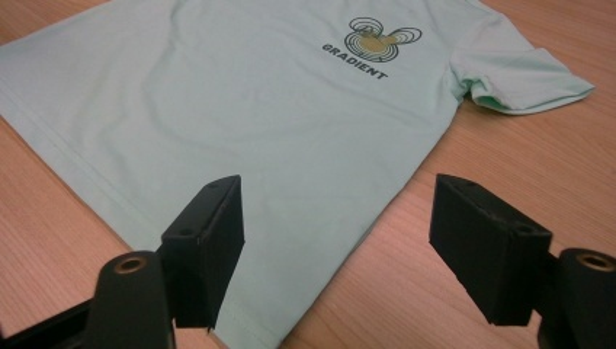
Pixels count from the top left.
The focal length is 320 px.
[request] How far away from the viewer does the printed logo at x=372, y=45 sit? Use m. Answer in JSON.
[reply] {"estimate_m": 0.298}
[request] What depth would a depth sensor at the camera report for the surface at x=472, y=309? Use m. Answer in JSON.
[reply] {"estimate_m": 0.174}
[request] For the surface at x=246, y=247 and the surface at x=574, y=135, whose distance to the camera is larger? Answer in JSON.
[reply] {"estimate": "surface at x=574, y=135"}
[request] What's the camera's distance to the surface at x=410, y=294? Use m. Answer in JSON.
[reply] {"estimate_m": 0.177}
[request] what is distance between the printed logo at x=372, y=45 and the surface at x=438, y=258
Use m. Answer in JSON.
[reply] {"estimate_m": 0.204}
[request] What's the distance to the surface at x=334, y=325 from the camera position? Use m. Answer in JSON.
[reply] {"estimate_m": 0.167}
